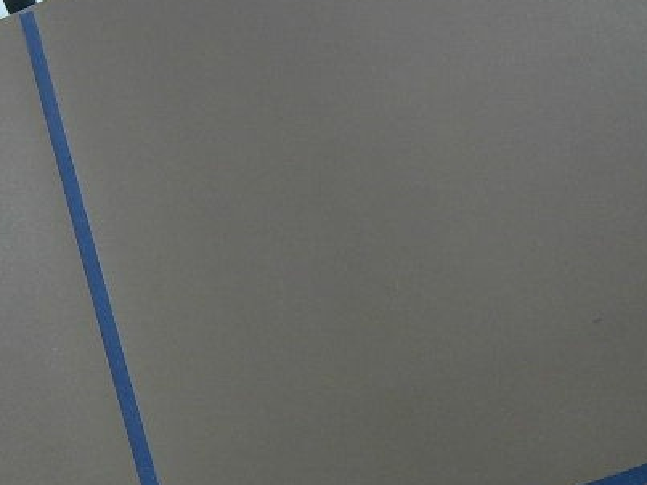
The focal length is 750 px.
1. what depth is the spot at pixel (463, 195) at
43 cm
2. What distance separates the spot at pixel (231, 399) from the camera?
41 cm
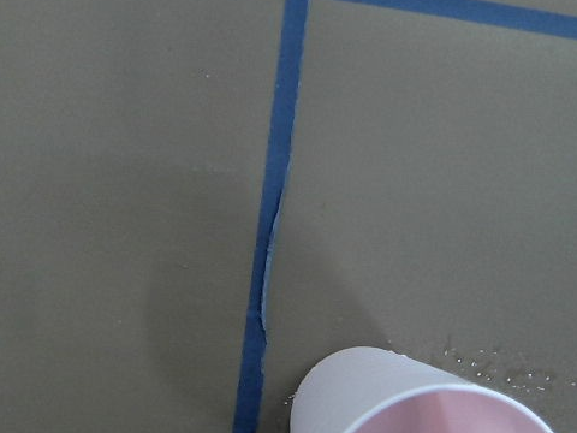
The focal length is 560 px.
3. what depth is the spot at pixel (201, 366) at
22 cm
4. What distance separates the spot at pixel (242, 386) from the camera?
23 cm
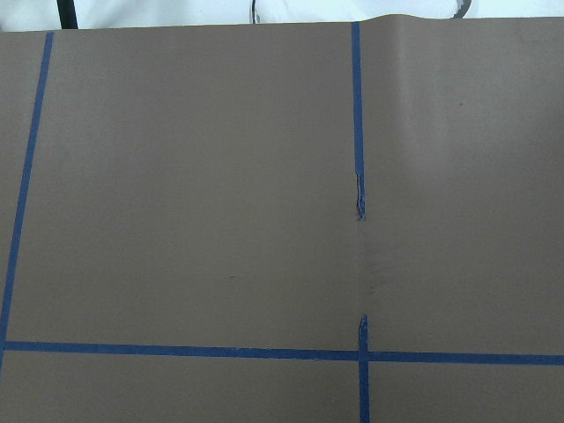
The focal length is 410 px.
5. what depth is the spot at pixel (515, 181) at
46 cm
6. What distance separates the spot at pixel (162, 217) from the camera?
48 cm
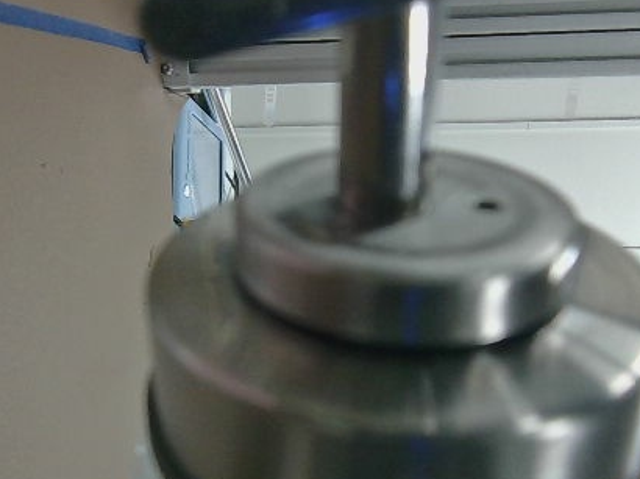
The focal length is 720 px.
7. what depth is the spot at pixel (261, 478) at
14 cm
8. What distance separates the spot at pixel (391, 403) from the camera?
13 cm
